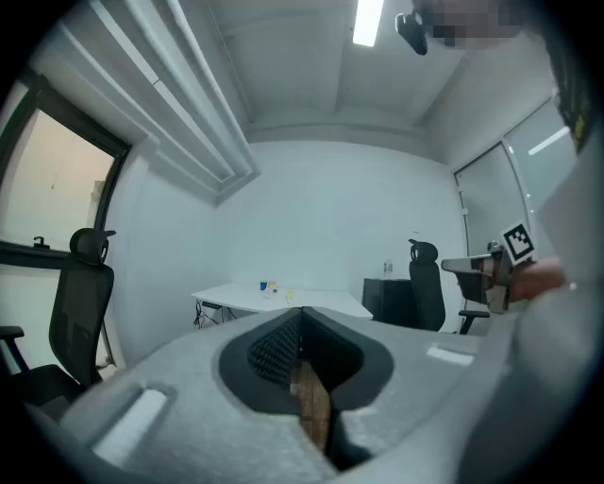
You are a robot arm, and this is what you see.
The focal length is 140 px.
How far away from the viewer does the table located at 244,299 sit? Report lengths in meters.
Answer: 0.94 m.
